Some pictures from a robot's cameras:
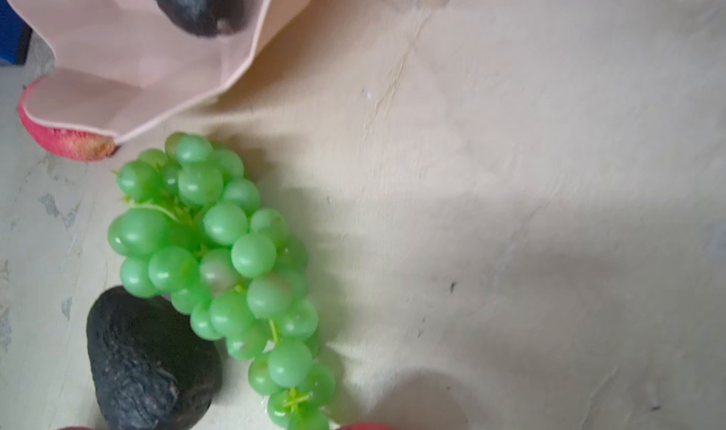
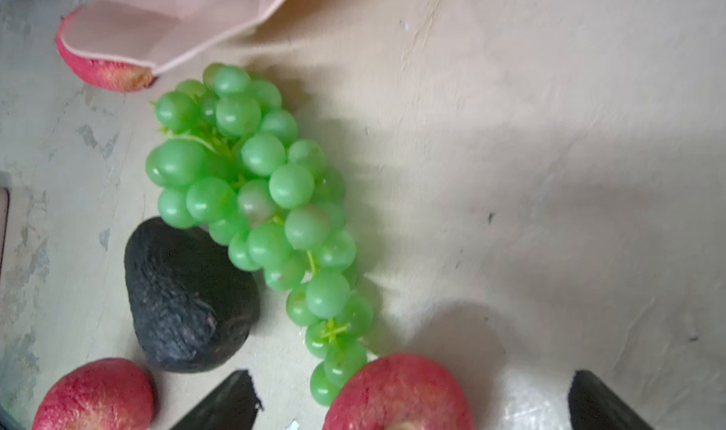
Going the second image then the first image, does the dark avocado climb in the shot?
no
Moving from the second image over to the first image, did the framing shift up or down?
up
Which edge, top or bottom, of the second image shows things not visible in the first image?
bottom
